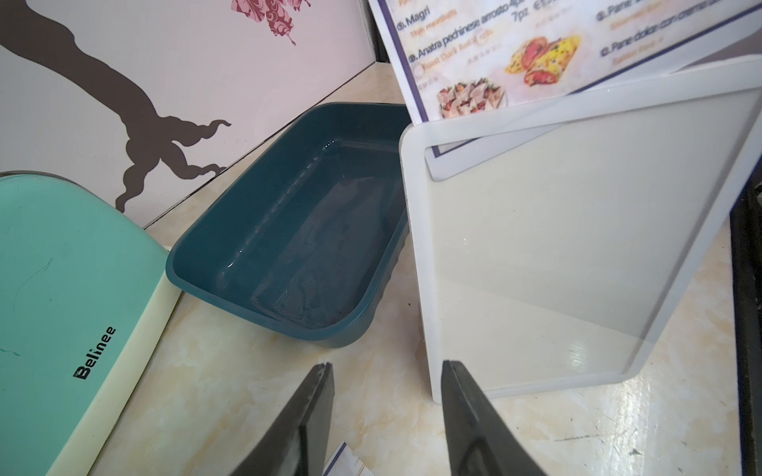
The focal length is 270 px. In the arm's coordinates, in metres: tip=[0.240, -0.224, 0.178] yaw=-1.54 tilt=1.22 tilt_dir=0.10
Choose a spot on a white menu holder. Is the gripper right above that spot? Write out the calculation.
White menu holder: pixel (562, 240)
Spot straight below the gripper: (420, 442)
Error right in the image: about 0.090 m
Error up in the image: about 0.061 m
Image right, in the arm's axes = (cos(yaw), sin(yaw)) = (cos(-1.54), sin(-1.54)) = (0.031, -1.000)
Image up, in the arm's axes = (-sin(yaw), cos(yaw)) = (1.000, 0.031)
Move = error right * image right + error up * image up = 0.090 * (0.031, -1.000) + 0.061 * (1.000, 0.031) = (0.064, -0.088) m
Goal = tip + move = (0.240, -0.224) + (0.064, -0.088) = (0.304, -0.312) m
Length of the move = sqrt(0.064^2 + (-0.088)^2) = 0.109 m
Lined up (within 0.02 m)? 0.109 >= 0.02, so no
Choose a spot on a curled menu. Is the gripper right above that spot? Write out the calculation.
Curled menu: pixel (477, 55)
Spot straight below the gripper: (420, 442)
Error right in the image: about 0.049 m
Error up in the image: about 0.093 m
Image right, in the arm's axes = (cos(yaw), sin(yaw)) = (cos(-1.54), sin(-1.54)) = (0.031, -1.000)
Image up, in the arm's axes = (-sin(yaw), cos(yaw)) = (1.000, 0.031)
Move = error right * image right + error up * image up = 0.049 * (0.031, -1.000) + 0.093 * (1.000, 0.031) = (0.095, -0.046) m
Goal = tip + move = (0.240, -0.224) + (0.095, -0.046) = (0.335, -0.270) m
Length of the move = sqrt(0.095^2 + (-0.046)^2) = 0.106 m
Lined up (within 0.02 m)? 0.106 >= 0.02, so no
